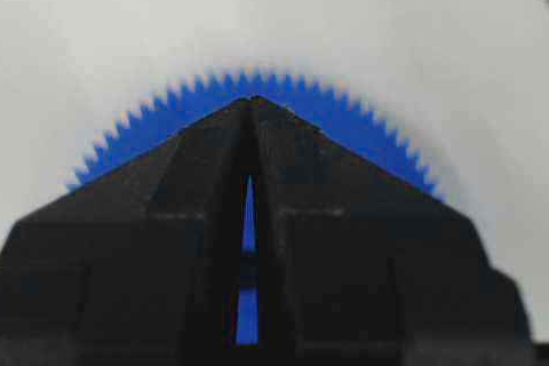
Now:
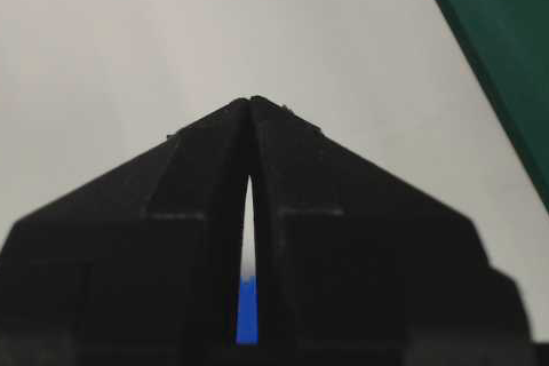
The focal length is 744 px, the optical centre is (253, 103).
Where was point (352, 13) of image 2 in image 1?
out of view
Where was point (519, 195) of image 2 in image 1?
[546, 76]
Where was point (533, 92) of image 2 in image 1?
out of view
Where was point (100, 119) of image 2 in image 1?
[63, 39]
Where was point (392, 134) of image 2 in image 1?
[394, 22]
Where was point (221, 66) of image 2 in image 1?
out of view
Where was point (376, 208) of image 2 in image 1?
on the gripper
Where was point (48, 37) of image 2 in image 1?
out of view
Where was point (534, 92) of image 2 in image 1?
out of view
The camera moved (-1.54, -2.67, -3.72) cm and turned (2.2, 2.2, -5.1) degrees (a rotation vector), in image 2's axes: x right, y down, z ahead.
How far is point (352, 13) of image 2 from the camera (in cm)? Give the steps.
Same point in image 1: out of view, so can't triangulate
Depth ≈ 32.3 cm
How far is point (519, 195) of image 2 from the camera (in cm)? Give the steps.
Same point in image 1: (546, 76)
Lens distortion: small
Without the rotation = (546, 76) rotated by (-2.2, -2.2, 5.1) degrees = (513, 129)
Shift in y = 129 - 195 = -66 px
Pixels from centre = 129 - 103 = 26 px
Depth = (focal length * move down - pixels from centre * move ahead) / shift = (744 * (-2.67) - 26 * (-3.72)) / (-66) = (-1986.48 - (-96.72)) / (-66) = -1889.76 / (-66) = 28.6 cm
